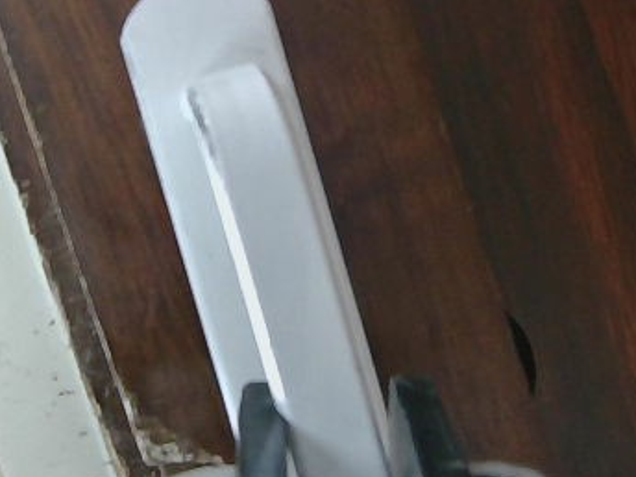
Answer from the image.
**Question:** Can you tell how far the spot at (270, 187) is from the camera?
**Answer:** 14.0cm.

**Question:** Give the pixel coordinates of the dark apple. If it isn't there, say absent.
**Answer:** absent

**Question:** Next, the distance between the spot at (85, 220) and the spot at (191, 183).
**Answer:** 2.5cm.

**Question:** Give the depth of the white bar at (265, 243) relative to the camera. If it isn't there, say absent.
**Answer:** 13.9cm.

